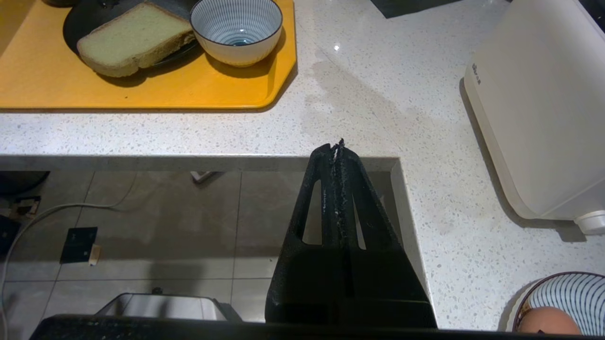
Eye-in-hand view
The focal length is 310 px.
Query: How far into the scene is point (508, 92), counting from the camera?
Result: 0.33 meters
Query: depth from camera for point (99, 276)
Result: 1.05 meters
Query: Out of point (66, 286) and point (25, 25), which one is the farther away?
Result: Point (66, 286)
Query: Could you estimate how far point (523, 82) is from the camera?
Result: 0.31 meters
